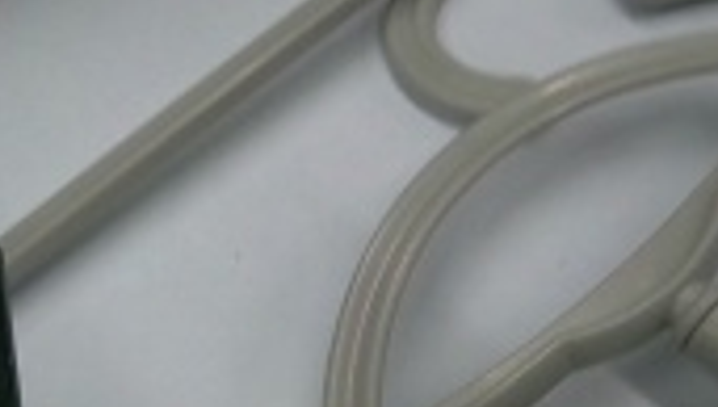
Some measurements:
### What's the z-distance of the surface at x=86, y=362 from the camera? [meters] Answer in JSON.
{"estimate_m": 0.175}

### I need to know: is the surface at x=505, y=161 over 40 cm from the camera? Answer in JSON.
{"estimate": false}

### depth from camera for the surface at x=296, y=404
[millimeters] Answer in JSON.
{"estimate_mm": 163}

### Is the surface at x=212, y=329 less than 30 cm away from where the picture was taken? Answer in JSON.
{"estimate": true}

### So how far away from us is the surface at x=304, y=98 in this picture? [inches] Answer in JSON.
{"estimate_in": 8.1}

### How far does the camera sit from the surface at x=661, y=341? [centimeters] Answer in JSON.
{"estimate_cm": 15.9}

